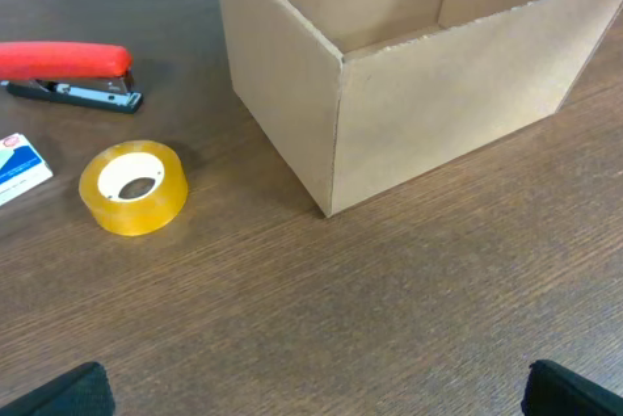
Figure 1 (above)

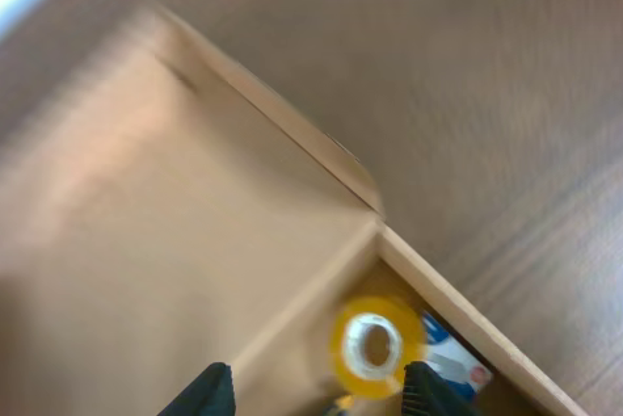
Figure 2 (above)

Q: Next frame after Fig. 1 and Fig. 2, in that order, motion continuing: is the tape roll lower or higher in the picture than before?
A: Lower
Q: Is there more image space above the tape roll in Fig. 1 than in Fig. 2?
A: No
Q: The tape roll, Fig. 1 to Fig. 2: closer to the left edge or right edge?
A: Right edge
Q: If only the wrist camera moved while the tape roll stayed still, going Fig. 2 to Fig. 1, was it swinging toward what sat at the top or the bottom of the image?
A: The bottom
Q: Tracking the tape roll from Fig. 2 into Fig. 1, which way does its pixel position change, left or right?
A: Left
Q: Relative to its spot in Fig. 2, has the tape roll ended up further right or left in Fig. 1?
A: Left
